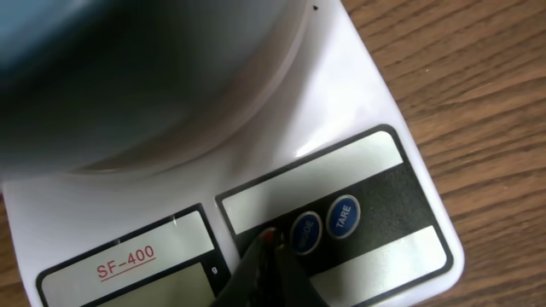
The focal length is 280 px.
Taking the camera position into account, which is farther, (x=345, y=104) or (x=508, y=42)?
(x=508, y=42)

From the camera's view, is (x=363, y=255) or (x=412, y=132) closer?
(x=363, y=255)

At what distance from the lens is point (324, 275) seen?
0.318 feet

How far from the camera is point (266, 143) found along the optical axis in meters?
0.100

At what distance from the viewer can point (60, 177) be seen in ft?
0.344

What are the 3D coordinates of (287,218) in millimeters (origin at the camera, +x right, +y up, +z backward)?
(5, -23, -98)

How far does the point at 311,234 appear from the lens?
0.097m

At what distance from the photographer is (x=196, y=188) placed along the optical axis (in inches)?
3.95

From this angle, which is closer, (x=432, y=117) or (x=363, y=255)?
(x=363, y=255)

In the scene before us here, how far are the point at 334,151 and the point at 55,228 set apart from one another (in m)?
0.108

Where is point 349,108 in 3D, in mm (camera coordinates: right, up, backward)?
(27, 16, -100)

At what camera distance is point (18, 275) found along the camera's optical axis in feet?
0.414

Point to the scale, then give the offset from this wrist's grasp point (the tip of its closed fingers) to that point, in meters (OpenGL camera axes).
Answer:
(342,111), offset (0.026, 0.049, -0.005)

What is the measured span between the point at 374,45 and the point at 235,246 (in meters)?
0.106

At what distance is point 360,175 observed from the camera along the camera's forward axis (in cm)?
9.8

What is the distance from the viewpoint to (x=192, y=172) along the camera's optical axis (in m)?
0.101

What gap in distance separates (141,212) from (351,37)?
102 mm

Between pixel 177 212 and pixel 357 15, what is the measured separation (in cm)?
11.8
